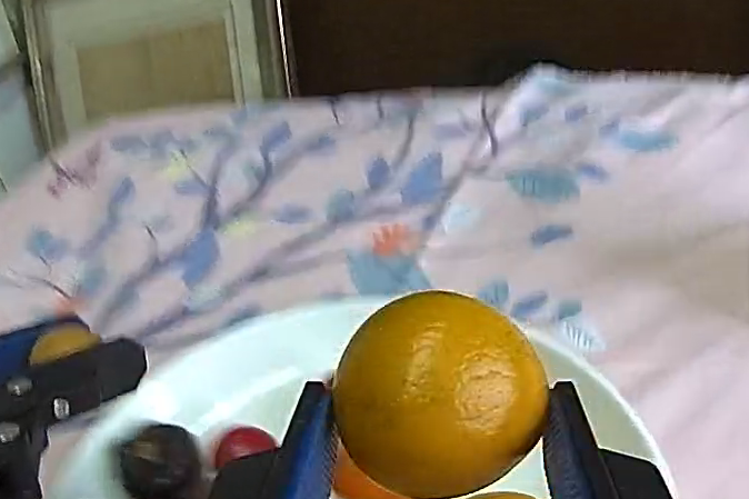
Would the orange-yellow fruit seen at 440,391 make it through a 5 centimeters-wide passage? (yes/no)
yes
